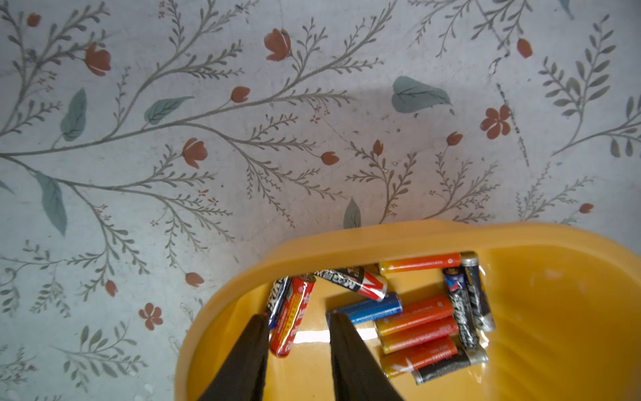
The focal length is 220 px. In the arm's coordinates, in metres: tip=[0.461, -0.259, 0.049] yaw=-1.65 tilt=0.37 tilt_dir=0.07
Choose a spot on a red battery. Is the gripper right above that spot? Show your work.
Red battery: pixel (292, 316)
Where the gripper would land: (309, 286)
Offset right in the picture ≈ -0.010 m
Offset up in the picture ≈ -0.017 m
Picture right, in the arm's axes = (cos(yaw), sin(yaw)) = (cos(-1.65), sin(-1.65)) = (-0.079, -0.997)
Picture up, in the arm's axes = (-sin(yaw), cos(yaw)) = (0.997, -0.079)
Move = offset right × picture right + offset up × picture up = -0.010 × (-0.079, -0.997) + (-0.017) × (0.997, -0.079) = (-0.016, 0.011) m
Goal = tip + move = (0.461, -0.259) + (-0.016, 0.011) = (0.445, -0.248) m
Length of the move = √((-0.016)² + 0.011²) = 0.019 m
Lined up (within 0.02 m)? 0.019 < 0.02, so yes
